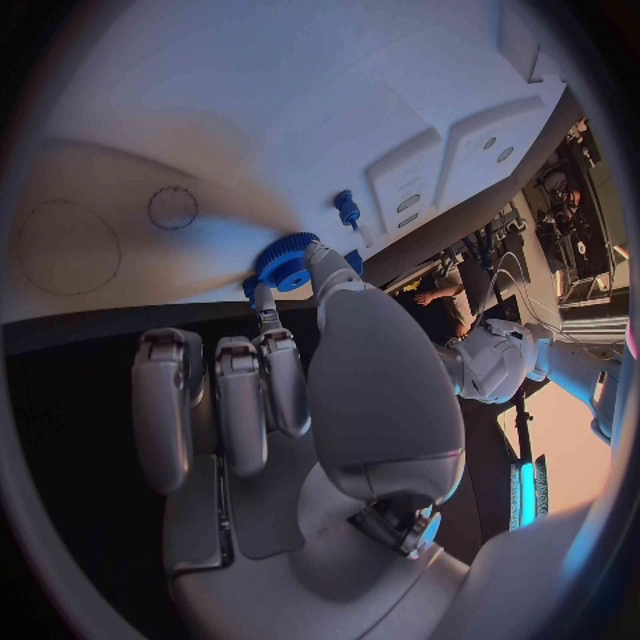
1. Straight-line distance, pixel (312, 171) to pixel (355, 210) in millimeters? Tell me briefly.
The straight-line distance between pixel (312, 171) and pixel (355, 210) is 37 mm.
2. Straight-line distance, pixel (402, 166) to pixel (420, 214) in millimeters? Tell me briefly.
The straight-line distance between pixel (402, 166) and pixel (420, 214) is 103 mm.
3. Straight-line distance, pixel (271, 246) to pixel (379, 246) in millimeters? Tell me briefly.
The straight-line distance between pixel (271, 246) and pixel (379, 246) is 166 mm.
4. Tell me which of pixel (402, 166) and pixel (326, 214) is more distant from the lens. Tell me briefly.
Out of pixel (402, 166) and pixel (326, 214), the one further from the camera is pixel (326, 214).
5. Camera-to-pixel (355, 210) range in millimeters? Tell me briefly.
Along the camera's viewing axis, pixel (355, 210) is 106 mm out.
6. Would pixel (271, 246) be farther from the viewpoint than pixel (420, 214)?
no
